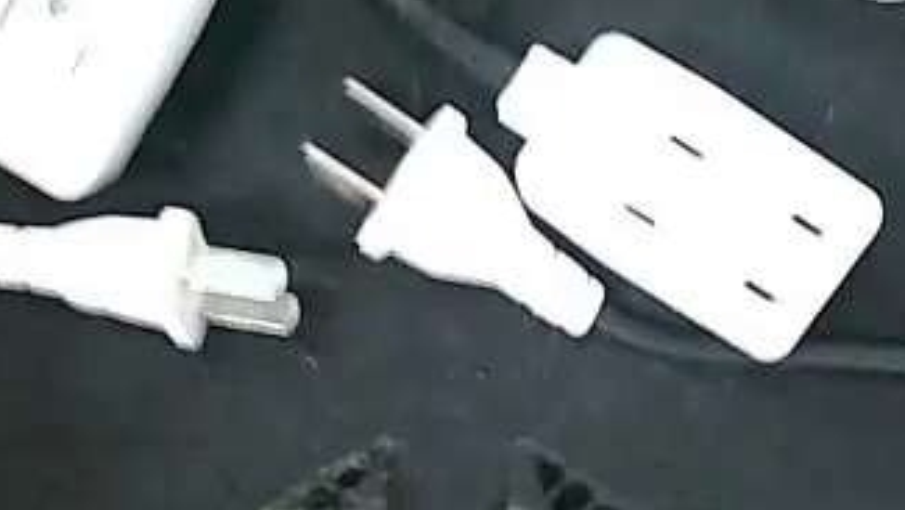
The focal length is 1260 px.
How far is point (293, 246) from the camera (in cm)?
20.3
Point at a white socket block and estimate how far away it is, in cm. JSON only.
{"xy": [700, 196], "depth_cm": 18.5}
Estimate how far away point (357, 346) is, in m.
0.207
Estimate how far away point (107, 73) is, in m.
0.181
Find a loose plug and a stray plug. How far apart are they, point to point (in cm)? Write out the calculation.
Loose plug: pixel (458, 224), depth ≈ 19.3 cm
Stray plug: pixel (135, 266), depth ≈ 19.6 cm
Offset across the image ≈ 5.1 cm
Depth offset = 19.6 − 19.3 = 0.3 cm
Straight-line distance = √(offset across the image² + depth offset²) = √(5.1² + 0.3²) = 5.1 cm
